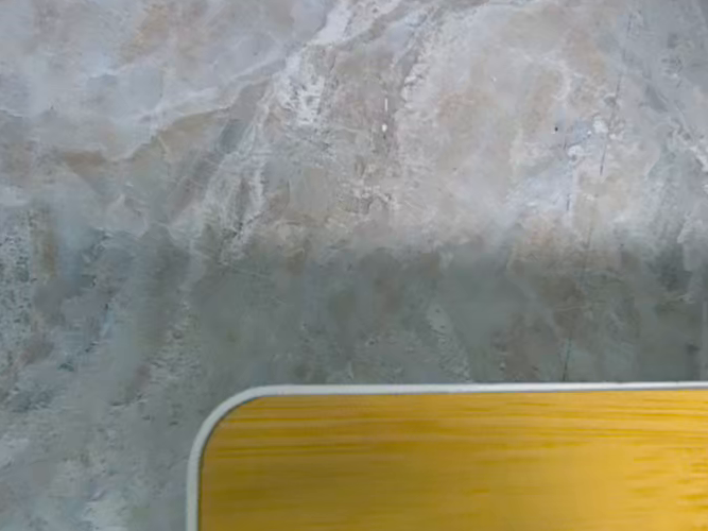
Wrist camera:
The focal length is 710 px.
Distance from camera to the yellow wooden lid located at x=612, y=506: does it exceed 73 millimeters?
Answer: Yes
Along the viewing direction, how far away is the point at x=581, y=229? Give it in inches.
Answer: 10.2
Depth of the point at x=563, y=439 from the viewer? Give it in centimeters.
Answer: 15.1
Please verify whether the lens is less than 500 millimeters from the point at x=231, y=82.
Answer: Yes
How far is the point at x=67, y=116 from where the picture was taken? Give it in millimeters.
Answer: 249
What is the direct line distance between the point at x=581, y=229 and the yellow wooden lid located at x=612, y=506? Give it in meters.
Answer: 0.132
